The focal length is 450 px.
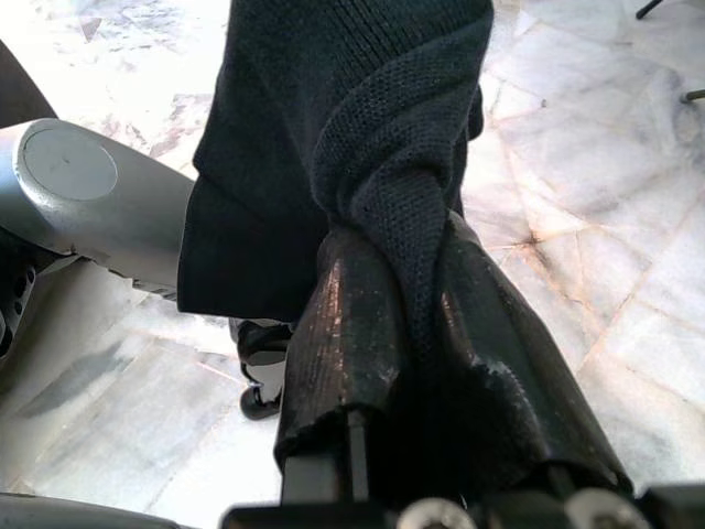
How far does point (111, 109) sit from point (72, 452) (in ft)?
3.051

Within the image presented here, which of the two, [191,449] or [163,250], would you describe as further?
[191,449]

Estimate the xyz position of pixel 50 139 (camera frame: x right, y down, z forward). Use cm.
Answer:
(-17.9, -7.1, 26.3)

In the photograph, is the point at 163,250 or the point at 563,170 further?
the point at 563,170

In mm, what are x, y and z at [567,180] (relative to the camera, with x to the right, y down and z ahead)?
(485, -181, 1011)

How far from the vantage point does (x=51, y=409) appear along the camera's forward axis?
36.05 inches

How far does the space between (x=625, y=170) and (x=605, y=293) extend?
0.326 m

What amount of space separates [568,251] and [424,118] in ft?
3.145

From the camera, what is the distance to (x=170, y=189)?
0.301m

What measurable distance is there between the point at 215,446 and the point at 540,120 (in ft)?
3.413

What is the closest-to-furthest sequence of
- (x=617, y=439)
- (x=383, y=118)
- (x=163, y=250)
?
(x=383, y=118)
(x=163, y=250)
(x=617, y=439)

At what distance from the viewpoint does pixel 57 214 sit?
25.5 cm

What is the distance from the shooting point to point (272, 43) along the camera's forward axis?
0.284 ft

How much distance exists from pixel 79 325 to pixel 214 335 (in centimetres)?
32.2

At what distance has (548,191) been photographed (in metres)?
1.002

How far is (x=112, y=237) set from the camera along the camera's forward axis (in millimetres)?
278

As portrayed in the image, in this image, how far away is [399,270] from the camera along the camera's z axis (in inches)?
2.50

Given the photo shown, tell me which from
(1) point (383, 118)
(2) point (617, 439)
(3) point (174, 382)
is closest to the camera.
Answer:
(1) point (383, 118)

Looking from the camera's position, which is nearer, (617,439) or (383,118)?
(383,118)

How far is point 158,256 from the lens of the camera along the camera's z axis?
30.0cm

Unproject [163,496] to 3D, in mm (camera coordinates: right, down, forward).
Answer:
(-345, 428, 807)

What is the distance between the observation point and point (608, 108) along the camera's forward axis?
1108 mm

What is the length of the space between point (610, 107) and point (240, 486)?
1192 millimetres
